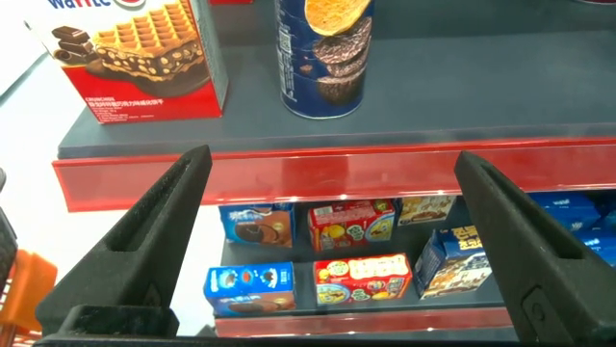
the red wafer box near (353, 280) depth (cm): 47
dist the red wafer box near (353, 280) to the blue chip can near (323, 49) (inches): 14
